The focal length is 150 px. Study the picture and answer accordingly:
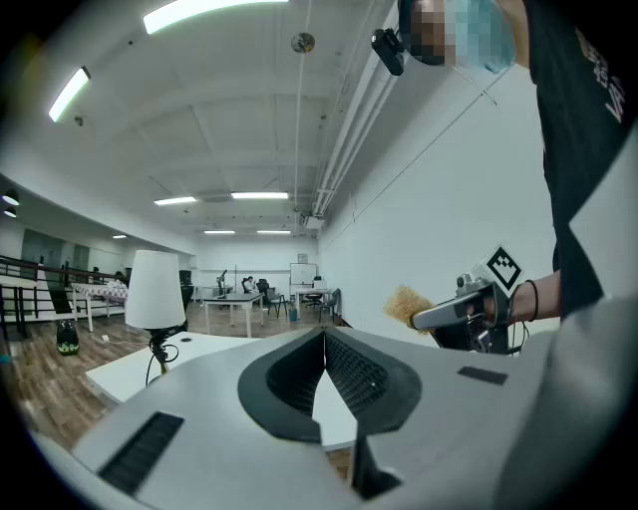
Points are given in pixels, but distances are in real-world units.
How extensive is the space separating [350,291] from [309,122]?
11.096 ft

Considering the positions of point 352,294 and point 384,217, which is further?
point 352,294

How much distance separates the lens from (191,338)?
0.583 metres

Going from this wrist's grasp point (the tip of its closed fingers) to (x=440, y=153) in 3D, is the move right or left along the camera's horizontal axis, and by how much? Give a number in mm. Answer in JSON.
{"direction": "right", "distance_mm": 986}

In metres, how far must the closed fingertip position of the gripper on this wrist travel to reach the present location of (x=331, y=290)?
4.387

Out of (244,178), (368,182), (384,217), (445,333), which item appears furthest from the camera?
(244,178)

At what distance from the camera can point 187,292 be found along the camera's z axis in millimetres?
1525

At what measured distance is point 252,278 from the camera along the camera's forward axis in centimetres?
547.3

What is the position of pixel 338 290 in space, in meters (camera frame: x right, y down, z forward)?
(0.436, 0.946, 3.727)

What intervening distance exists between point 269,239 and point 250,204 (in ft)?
5.363

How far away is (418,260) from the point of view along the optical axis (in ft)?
4.323

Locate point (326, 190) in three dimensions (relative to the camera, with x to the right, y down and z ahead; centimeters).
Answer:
(10.3, -120.4, 278.5)

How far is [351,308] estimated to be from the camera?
9.615ft

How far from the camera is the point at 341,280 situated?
139.35 inches

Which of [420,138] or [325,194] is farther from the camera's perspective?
[325,194]

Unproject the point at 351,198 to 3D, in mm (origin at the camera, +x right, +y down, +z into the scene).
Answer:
(608, -1096, 2909)

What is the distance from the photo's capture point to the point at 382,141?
1737 millimetres

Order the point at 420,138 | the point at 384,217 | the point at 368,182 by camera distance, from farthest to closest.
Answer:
the point at 368,182, the point at 384,217, the point at 420,138

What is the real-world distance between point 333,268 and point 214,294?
16.205 feet

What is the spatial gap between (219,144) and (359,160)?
113.09 inches

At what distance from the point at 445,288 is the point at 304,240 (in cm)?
533.6

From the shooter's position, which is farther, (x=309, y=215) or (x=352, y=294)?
(x=309, y=215)

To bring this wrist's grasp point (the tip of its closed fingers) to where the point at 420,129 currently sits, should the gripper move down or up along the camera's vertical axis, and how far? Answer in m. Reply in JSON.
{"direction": "up", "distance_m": 1.264}

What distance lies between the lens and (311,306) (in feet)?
17.539

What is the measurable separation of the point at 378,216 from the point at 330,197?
64.36 inches

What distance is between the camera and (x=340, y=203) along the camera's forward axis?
3.616m

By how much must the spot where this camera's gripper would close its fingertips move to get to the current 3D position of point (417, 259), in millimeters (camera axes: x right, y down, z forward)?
(929, 10, 1220)
